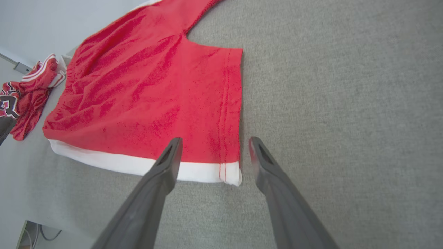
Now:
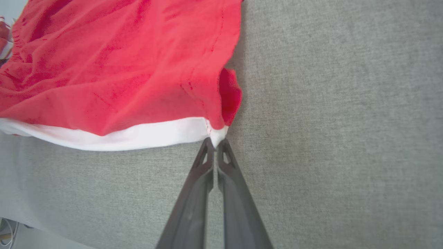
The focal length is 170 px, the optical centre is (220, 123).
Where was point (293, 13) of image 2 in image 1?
[276, 60]
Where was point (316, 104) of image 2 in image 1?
[291, 124]
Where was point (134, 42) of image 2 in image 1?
[164, 79]
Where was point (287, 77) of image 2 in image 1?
[272, 105]
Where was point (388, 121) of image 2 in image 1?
[341, 134]
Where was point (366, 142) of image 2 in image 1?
[326, 149]
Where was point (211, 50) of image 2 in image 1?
[219, 87]
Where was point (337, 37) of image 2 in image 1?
[306, 77]
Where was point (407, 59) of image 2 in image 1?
[354, 91]
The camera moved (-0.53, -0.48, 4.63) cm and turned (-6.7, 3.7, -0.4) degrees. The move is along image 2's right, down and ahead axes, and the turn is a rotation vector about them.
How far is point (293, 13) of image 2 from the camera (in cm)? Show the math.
Same point in image 1: (276, 60)
Lens distortion: small
With the camera's turn undone = (276, 60) rotated by (6.7, -3.7, 0.4) degrees = (267, 38)
Shift in x = 267 - 293 = -26 px
Pixels from centre = 267 - 220 = 47 px
Depth = (focal length × move right - pixels from centre × move ahead) / shift = (170 × (-0.53) - 47 × 4.63) / (-26) = (-90.1 - 217.61) / (-26) = -307.71 / (-26) = 11.8 cm
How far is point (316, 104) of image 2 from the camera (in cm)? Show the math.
Same point in image 1: (291, 124)
Lens distortion: small
With the camera's turn undone = (291, 124) rotated by (6.7, -3.7, 0.4) degrees = (279, 105)
Shift in x = 279 - 316 = -37 px
Pixels from centre = 279 - 220 = 59 px
Depth = (focal length × move right - pixels from centre × move ahead) / shift = (170 × (-0.53) - 59 × 4.63) / (-37) = (-90.1 - 273.17) / (-37) = -363.27 / (-37) = 9.8 cm
